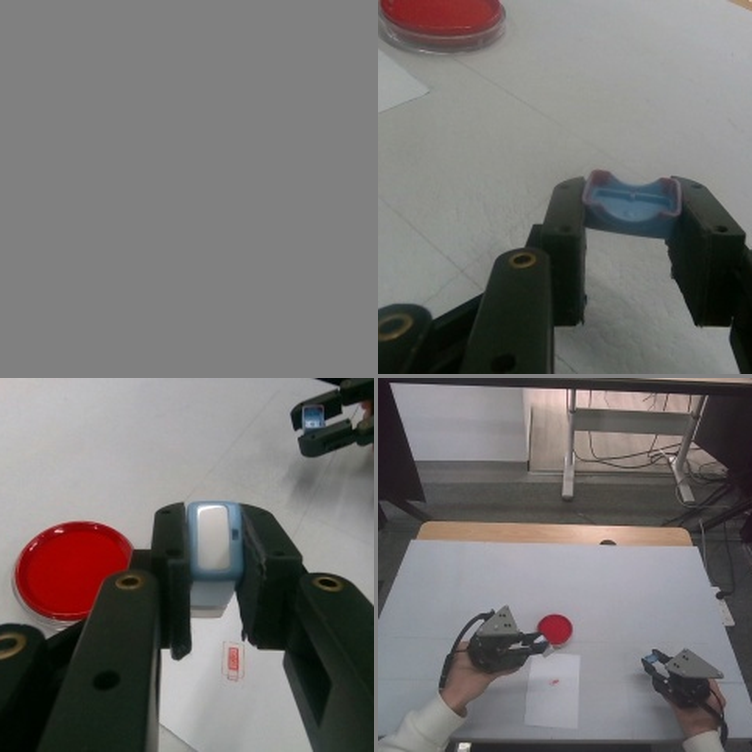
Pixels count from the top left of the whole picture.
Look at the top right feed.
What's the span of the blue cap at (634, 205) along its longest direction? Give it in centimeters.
2.3 cm, roughly.

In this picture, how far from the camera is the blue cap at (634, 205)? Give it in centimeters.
Close to 8.1 cm.

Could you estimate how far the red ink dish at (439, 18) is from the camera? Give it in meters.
Roughly 0.215 m.

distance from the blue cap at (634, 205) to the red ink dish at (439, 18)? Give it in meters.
~0.206 m

